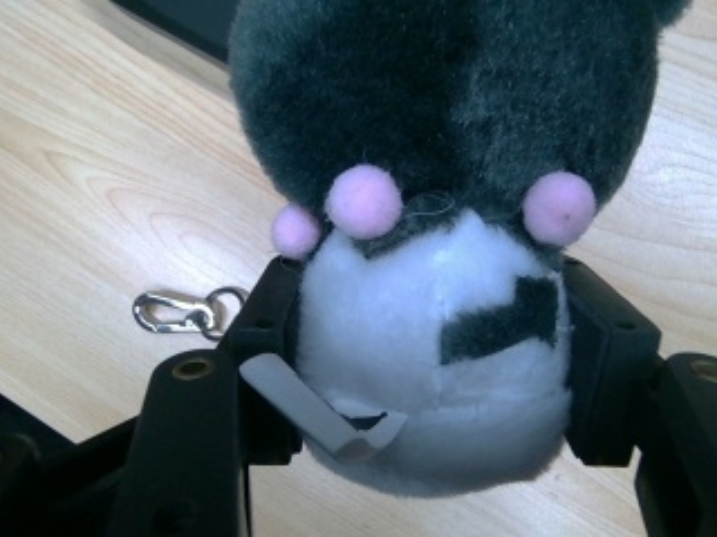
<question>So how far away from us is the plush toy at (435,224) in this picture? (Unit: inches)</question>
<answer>around 2.7 inches</answer>
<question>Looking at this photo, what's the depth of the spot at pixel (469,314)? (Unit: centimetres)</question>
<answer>around 6.9 centimetres</answer>
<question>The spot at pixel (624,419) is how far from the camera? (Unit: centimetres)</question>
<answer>around 7.4 centimetres</answer>
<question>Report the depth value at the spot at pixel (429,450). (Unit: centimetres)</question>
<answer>around 7.1 centimetres</answer>
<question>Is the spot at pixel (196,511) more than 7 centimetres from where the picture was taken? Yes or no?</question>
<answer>no</answer>
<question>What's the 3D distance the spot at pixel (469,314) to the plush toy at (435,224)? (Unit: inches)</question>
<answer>around 0.5 inches</answer>
